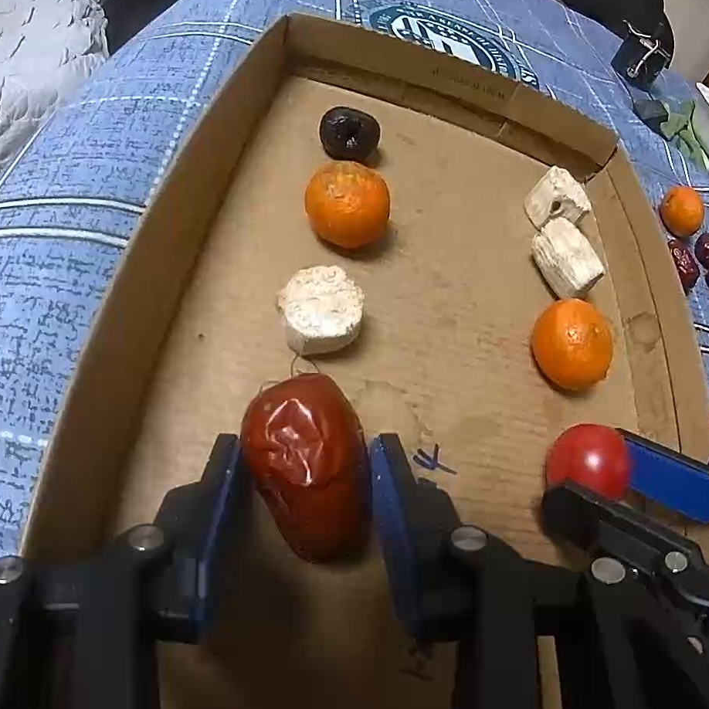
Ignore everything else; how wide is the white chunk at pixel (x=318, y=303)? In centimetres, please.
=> 2.4 centimetres.
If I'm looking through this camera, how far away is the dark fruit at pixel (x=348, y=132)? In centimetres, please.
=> 18.2 centimetres.
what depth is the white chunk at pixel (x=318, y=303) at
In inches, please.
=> 5.3 inches.
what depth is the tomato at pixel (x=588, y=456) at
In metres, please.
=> 0.120 metres.
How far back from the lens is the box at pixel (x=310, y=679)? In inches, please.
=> 3.8 inches.
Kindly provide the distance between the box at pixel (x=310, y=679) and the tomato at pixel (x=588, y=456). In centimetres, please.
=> 10.1 centimetres.
